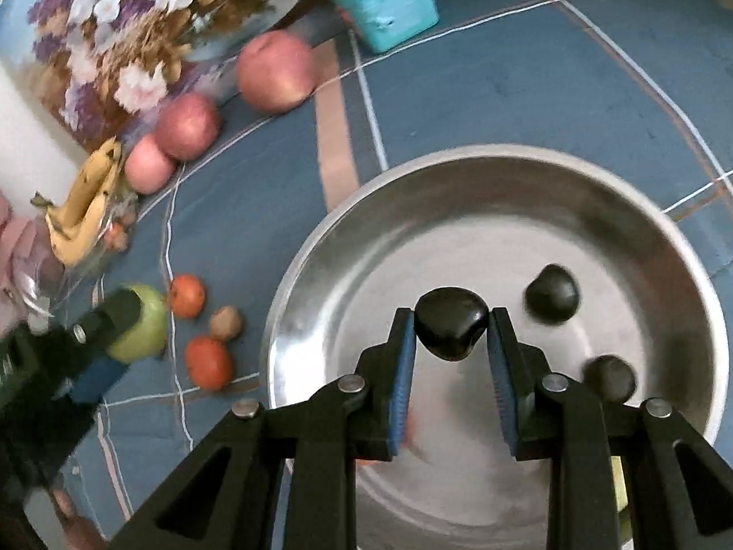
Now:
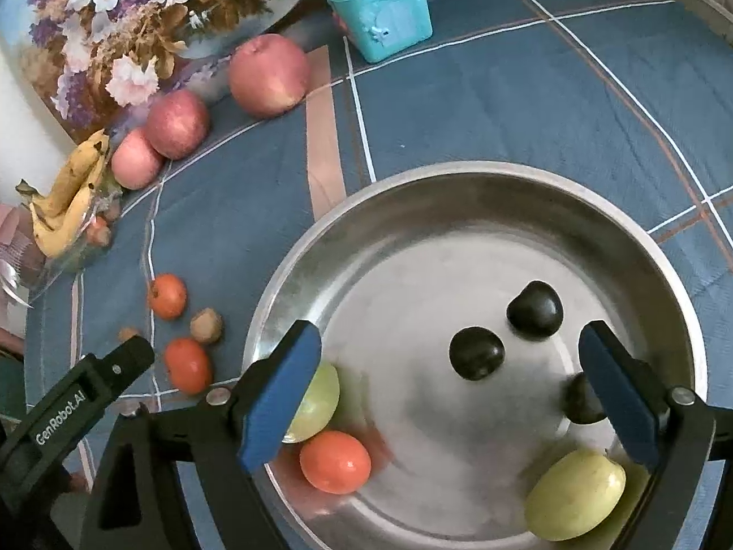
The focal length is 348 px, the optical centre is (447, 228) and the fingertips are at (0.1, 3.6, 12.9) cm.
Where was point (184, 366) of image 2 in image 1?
[205, 363]
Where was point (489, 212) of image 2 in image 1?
[504, 196]
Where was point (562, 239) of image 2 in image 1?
[578, 221]
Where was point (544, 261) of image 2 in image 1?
[560, 243]
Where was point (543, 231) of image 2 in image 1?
[559, 214]
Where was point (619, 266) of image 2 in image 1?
[636, 247]
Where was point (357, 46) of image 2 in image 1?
[363, 37]
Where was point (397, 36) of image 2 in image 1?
[403, 25]
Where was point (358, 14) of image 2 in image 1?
[361, 6]
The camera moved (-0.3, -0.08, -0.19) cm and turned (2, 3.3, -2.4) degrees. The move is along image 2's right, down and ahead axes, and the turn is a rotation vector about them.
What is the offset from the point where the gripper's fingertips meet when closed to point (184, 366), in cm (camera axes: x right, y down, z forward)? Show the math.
Match in image 1: (205, 363)
Lens distortion: too large to triangulate
Depth by eye ≈ 16.3 cm
Right of the camera ≈ -16.9 cm
Down from the camera ≈ 8.9 cm
From the fingertips = (right, down, depth) − fingertips = (-16.9, 8.9, 16.3) − (0.1, 3.6, 12.9) = (-17.0, 5.3, 3.4) cm
Is that point where the fingertips would close? no
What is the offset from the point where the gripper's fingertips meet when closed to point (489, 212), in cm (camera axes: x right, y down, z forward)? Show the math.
Match in image 1: (504, 196)
Lens distortion: small
Corrected for the turn = (504, 196) rotated by (-2, -3.3, 2.4) degrees = (484, 210)
Shift in x = 484 − 489 = -5 px, too small to triangulate
Depth by eye ≈ 18.9 cm
Right of the camera = (x − centre x) × depth ÷ focal length = (489 − 447) × 18.9 ÷ 348 = 2.3 cm
Down from the camera = (y − centre y) × depth ÷ focal length = (212 − 228) × 18.9 ÷ 348 = -0.9 cm
From the fingertips = (right, down, depth) − fingertips = (2.3, -0.9, 18.9) − (0.1, 3.6, 12.9) = (2.2, -4.5, 6.0) cm
Is that point where the fingertips would close? no
